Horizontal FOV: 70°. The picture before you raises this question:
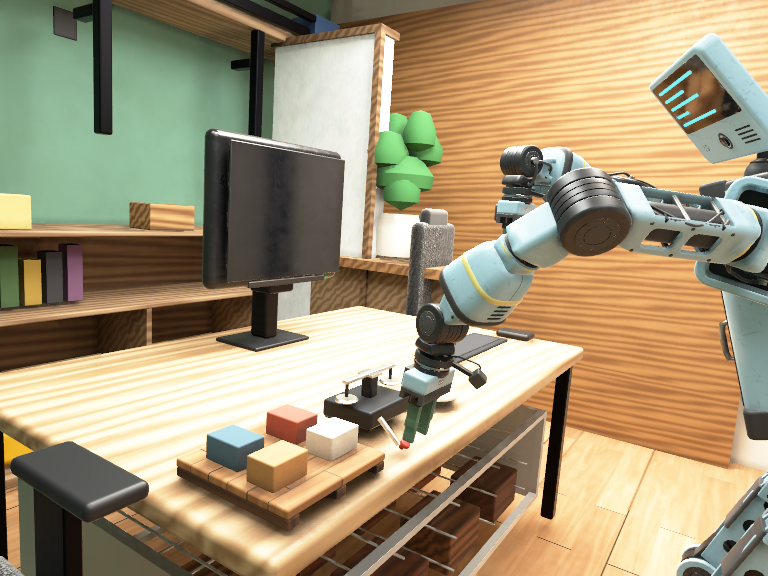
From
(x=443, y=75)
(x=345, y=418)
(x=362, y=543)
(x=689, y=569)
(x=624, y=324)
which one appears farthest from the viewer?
(x=443, y=75)

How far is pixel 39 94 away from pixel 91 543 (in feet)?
7.338

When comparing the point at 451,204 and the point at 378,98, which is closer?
the point at 378,98

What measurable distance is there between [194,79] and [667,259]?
2893 mm

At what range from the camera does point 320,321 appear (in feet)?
7.534

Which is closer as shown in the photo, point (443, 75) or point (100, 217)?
point (100, 217)

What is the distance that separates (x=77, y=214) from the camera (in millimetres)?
2808

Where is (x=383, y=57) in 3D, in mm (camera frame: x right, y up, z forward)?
(-3, 1237, 2939)

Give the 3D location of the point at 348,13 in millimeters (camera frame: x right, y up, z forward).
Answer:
(-266, 2053, 4097)

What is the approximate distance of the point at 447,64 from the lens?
3.562 m

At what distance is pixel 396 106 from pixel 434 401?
3158 millimetres

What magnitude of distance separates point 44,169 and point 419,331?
2494 millimetres

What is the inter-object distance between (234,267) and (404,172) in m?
1.567

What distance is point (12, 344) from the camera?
258.9 cm

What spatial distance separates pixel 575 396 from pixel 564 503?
98.0 centimetres

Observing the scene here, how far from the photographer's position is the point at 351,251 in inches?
123.84

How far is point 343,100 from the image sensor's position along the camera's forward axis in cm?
308.8

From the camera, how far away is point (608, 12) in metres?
3.010

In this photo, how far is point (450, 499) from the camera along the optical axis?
4.724 ft

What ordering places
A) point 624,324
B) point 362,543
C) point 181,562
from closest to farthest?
point 181,562 → point 362,543 → point 624,324

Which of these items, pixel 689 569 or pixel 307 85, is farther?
pixel 307 85

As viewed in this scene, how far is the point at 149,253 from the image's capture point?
122.92 inches

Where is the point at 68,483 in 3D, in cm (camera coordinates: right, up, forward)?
(-45.8, -28.4, 79.5)
